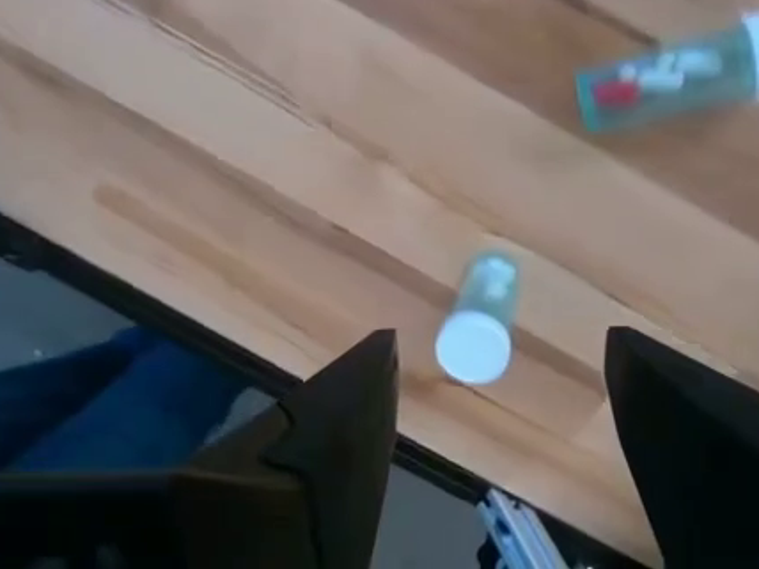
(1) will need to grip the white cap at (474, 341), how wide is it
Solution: approximately 2.6 centimetres
